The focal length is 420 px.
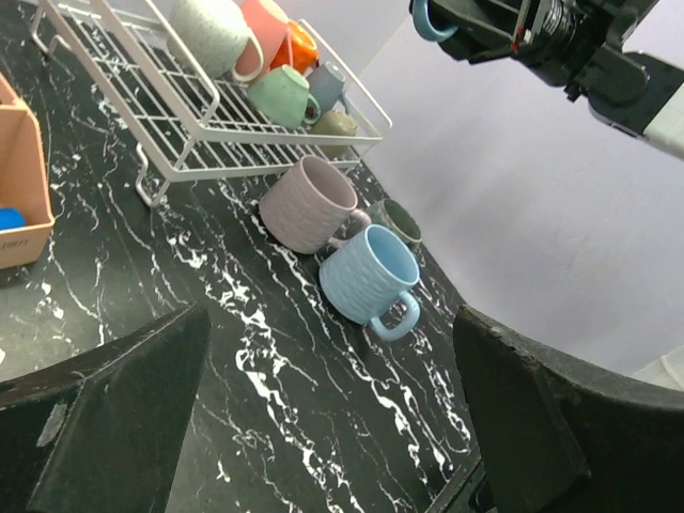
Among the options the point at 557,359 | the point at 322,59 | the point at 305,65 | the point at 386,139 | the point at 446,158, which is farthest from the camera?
the point at 386,139

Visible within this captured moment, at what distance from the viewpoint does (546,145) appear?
729 millimetres

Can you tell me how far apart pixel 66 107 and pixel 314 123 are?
35.0 cm

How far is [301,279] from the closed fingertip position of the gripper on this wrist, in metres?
0.36

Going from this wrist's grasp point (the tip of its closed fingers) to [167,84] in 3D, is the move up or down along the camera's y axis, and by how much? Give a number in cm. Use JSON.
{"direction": "up", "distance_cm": 17.1}

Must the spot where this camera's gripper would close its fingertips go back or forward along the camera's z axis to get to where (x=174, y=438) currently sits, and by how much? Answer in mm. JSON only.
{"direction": "back", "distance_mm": 32}

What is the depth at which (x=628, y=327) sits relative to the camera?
673 millimetres

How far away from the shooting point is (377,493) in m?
0.38

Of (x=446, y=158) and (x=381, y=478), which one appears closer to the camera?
(x=381, y=478)

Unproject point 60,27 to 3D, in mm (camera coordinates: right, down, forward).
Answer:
(-276, -233, 416)

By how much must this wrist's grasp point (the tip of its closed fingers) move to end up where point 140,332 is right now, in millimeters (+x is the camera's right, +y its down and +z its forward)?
(-50, 1, -39)

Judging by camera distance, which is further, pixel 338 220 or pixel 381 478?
pixel 338 220

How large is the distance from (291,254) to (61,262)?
0.836ft

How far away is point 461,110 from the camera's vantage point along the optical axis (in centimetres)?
81.9

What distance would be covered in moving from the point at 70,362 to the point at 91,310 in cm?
25.4

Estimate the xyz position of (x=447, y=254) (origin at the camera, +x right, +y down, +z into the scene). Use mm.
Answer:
(226, -9, 842)

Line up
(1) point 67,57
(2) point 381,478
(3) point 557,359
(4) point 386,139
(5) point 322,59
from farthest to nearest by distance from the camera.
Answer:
(4) point 386,139 → (5) point 322,59 → (1) point 67,57 → (2) point 381,478 → (3) point 557,359

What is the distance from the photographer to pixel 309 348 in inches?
17.34

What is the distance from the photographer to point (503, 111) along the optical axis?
0.77 meters

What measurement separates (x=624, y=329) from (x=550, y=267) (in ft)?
0.49

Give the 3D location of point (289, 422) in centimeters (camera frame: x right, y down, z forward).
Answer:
(-4.0, 14.3, 36.7)

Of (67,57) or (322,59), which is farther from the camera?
(322,59)

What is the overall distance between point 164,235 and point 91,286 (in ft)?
0.31

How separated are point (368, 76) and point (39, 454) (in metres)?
1.00

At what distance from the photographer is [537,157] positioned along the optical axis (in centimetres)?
74.0

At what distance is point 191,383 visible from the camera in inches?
5.14

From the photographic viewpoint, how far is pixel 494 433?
0.11 m
